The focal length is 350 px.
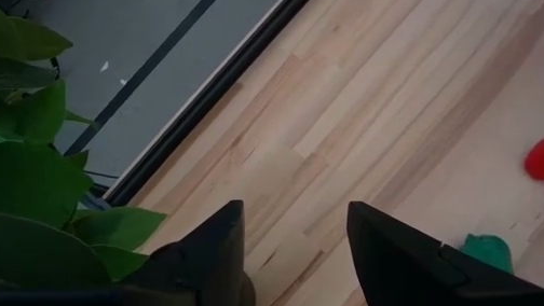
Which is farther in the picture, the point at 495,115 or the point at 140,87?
the point at 140,87

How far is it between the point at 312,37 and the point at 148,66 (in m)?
1.327

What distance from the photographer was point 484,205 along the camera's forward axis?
14.24 inches

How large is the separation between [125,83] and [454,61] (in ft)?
4.956

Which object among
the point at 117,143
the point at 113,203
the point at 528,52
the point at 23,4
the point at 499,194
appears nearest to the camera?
the point at 499,194

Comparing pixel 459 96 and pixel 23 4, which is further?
pixel 23 4

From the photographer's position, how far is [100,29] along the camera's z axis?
5.802ft

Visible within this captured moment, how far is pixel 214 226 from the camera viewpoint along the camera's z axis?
8.5 centimetres

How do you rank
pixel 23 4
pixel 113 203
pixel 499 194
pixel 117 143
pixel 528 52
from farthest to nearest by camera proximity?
pixel 23 4 > pixel 117 143 > pixel 113 203 > pixel 528 52 > pixel 499 194

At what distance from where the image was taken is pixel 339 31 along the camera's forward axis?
0.472 m

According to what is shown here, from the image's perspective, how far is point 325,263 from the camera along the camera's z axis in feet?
1.261

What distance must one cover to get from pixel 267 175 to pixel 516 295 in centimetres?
39.2

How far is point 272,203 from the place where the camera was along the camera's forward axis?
0.422 meters

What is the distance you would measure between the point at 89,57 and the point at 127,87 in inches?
12.77

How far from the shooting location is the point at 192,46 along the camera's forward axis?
1596 mm

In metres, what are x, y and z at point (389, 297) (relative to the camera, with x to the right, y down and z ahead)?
(0.027, 0.033, 0.080)

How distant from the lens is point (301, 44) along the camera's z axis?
1.577 ft

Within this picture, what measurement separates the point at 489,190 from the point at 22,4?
252.5 centimetres

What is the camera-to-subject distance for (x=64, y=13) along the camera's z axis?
188.4 centimetres

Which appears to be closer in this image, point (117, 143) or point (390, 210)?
point (390, 210)

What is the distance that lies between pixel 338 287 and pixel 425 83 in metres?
0.257

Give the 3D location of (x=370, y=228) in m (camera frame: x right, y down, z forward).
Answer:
(0.025, 0.019, 0.088)

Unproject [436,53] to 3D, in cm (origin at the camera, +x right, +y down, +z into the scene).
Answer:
(19.9, -12.1, 42.7)
